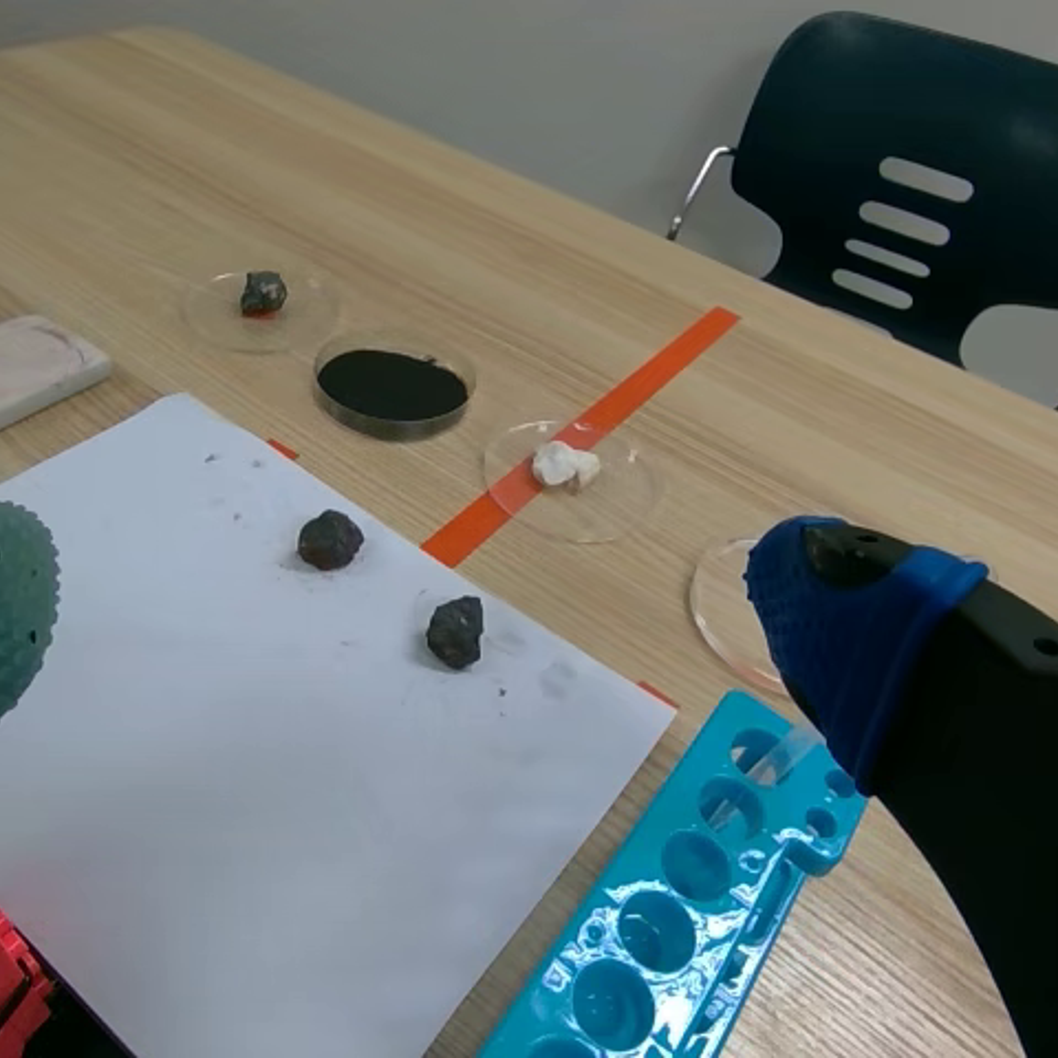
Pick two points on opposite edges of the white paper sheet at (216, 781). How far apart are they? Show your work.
Actual size ~ 21.6 cm
Opposite edges: (79, 991), (383, 528)
Size in the image = sqrt((383 - 79)**2 + (991 - 528)**2) = 554 px
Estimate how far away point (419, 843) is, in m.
0.300
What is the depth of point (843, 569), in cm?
9.6
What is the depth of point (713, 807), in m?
0.253
